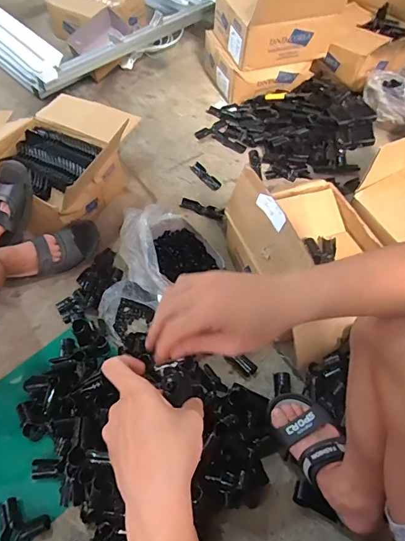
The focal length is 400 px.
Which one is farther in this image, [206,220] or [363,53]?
[363,53]

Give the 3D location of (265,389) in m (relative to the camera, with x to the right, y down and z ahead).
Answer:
(0.132, 0.258, 0.859)

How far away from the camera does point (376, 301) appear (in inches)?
15.66

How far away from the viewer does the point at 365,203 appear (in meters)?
0.956

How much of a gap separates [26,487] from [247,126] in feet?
3.814

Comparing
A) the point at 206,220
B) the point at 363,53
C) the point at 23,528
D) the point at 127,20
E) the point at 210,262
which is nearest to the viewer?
the point at 23,528

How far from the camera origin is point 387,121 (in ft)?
4.255

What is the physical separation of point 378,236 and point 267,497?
0.601 meters

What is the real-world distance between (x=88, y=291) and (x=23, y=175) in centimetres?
32.5

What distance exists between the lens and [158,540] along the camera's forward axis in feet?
0.894

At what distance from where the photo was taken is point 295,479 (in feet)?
2.451

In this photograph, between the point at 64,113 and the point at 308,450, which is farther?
the point at 64,113

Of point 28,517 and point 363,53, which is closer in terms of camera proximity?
point 28,517

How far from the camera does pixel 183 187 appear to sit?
3.879ft

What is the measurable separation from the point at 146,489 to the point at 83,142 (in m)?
1.057

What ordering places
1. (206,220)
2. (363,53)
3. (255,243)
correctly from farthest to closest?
(363,53) → (206,220) → (255,243)

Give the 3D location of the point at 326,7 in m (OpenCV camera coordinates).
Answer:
(0.358, -0.771, 1.237)

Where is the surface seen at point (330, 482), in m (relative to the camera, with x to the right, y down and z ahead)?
(0.209, 0.351, 0.662)

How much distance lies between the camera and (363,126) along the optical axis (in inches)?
51.05

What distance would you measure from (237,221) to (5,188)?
23.08 inches

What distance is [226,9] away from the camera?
4.301 ft

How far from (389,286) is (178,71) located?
141.7cm

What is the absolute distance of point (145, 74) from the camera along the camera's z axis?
5.113ft
